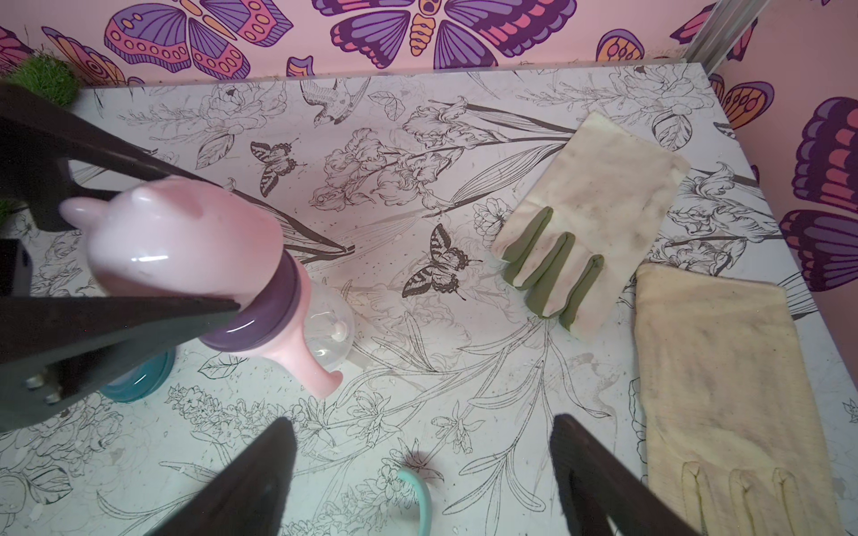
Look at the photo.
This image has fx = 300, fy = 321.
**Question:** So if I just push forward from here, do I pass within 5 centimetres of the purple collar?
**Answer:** No

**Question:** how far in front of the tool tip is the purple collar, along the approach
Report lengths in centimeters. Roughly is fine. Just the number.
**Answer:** 8

